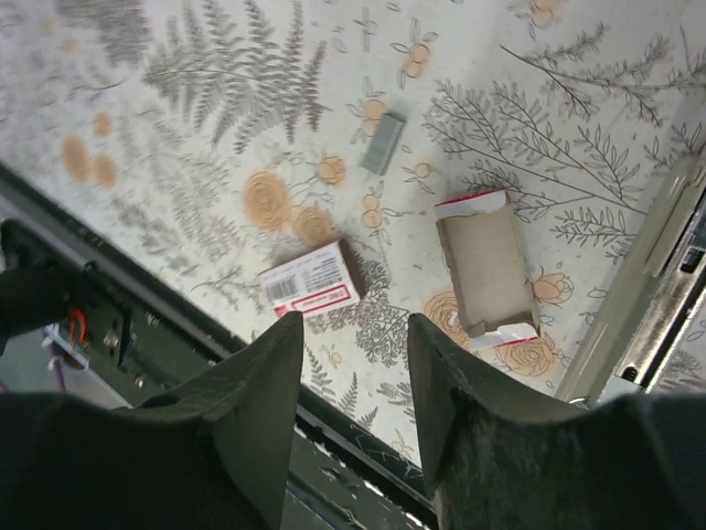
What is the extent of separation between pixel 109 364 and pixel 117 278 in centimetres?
9.6

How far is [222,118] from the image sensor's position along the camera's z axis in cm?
29.0

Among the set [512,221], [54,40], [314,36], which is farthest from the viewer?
[54,40]

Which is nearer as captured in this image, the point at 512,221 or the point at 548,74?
the point at 548,74

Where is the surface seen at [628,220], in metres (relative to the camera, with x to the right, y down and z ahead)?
(0.124, -0.023, 0.196)

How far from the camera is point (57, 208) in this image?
0.420m

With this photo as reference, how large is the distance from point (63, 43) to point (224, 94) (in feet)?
0.585

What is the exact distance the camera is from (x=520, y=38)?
7.75 inches

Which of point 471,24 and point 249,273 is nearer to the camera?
point 471,24

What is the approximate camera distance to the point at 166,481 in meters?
0.051

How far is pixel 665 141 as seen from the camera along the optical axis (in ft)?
0.596

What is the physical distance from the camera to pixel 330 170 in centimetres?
26.2

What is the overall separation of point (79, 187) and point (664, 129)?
436mm

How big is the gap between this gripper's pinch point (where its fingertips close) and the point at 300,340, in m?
0.021

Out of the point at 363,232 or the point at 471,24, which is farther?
the point at 363,232

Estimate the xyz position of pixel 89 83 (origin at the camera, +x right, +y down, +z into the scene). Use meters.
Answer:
(-0.216, -0.151, 0.345)

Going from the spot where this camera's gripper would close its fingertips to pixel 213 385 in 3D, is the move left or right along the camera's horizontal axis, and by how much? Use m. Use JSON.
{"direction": "left", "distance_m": 0.027}

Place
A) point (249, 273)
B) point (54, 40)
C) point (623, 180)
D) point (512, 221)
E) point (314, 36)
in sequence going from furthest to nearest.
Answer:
point (54, 40)
point (249, 273)
point (314, 36)
point (512, 221)
point (623, 180)

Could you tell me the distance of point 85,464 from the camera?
37 millimetres

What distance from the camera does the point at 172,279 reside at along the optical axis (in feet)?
1.180

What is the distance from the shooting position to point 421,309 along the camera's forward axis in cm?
25.8

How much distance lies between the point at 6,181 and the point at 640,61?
564mm

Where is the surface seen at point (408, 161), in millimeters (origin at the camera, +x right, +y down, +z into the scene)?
(28, -59, 237)

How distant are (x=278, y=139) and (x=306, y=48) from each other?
0.056 metres

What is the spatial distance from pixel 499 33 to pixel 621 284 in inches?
5.17

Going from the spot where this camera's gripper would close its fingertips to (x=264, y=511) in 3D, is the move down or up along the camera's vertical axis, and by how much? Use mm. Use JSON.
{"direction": "down", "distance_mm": 31}

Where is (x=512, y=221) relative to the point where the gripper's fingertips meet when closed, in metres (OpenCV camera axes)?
(0.080, -0.043, 0.070)
